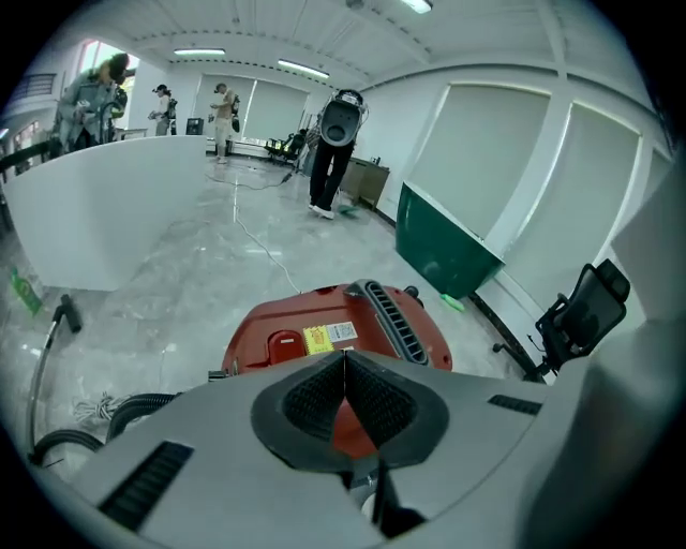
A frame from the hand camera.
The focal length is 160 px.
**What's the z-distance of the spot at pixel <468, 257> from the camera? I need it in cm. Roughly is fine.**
106

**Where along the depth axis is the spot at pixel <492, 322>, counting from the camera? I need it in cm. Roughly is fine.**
129

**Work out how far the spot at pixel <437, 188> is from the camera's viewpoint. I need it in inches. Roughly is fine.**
76

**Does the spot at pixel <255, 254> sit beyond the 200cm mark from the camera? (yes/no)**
No

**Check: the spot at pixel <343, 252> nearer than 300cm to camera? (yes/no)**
Yes

